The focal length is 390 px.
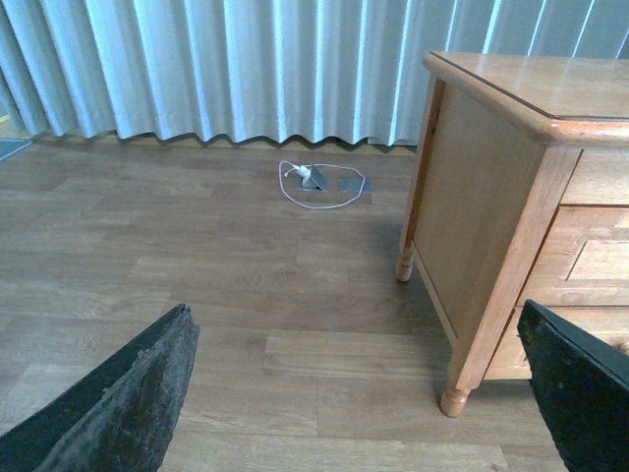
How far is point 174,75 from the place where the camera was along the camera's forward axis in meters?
1.54

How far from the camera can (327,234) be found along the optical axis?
116.2cm

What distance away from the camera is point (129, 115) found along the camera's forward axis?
1.64m

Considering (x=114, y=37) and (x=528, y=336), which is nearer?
(x=528, y=336)

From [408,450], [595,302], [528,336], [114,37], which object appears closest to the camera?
[528,336]

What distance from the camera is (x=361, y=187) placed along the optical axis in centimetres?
143.1

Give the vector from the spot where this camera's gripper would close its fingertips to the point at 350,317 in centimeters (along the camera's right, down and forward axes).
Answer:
(7.0, 15.0, 77.6)

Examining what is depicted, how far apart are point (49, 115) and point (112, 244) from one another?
91.9cm

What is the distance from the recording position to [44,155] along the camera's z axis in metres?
1.61

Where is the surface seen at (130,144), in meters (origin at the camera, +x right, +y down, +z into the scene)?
(-0.821, -0.435, 1.739)

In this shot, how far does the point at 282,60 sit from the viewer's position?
1474 millimetres

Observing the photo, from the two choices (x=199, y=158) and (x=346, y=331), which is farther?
(x=199, y=158)

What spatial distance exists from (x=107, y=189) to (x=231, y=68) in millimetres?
634

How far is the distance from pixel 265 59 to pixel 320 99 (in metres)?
0.26

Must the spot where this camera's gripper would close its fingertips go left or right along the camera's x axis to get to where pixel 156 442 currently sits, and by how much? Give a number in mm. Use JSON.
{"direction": "left", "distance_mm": 43}

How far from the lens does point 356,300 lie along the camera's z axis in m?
0.93

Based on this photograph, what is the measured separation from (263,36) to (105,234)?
2.955 feet

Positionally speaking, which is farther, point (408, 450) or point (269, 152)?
point (269, 152)

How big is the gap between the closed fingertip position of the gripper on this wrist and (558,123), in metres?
0.36

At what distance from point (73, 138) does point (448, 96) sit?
176.8 centimetres

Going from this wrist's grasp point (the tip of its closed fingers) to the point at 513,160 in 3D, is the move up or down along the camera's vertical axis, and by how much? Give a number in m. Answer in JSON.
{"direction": "up", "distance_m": 0.110}

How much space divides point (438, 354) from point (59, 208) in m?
1.21

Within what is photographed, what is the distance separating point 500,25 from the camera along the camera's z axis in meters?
1.41

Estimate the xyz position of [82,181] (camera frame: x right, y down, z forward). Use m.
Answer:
(-0.843, -0.219, 1.412)

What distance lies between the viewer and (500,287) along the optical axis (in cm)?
48.8

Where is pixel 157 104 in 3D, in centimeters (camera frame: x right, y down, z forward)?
(-63.3, -55.3, 157.5)

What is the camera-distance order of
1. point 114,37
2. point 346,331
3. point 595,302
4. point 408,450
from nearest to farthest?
point 595,302, point 408,450, point 346,331, point 114,37
